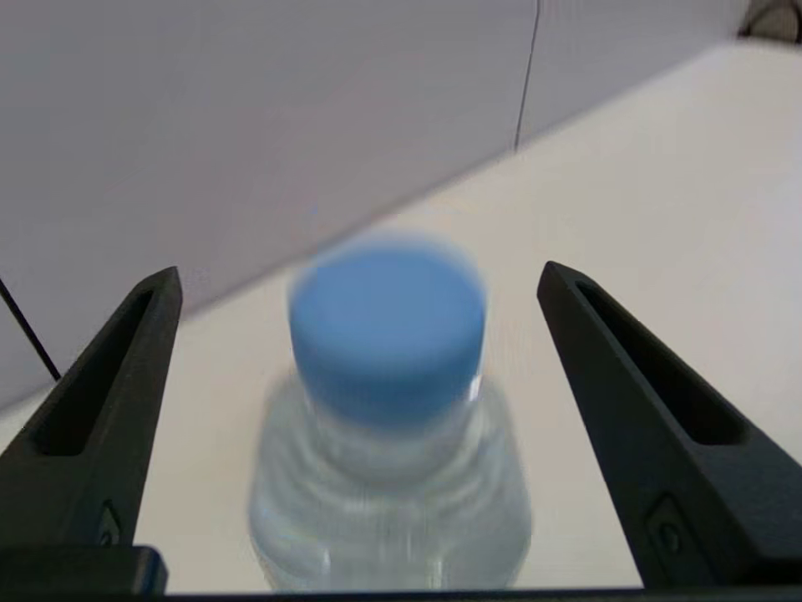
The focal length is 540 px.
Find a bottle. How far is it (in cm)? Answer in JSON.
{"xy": [389, 498], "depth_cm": 25.1}
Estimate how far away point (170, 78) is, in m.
0.26
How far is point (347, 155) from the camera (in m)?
0.36
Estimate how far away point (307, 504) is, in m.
0.25
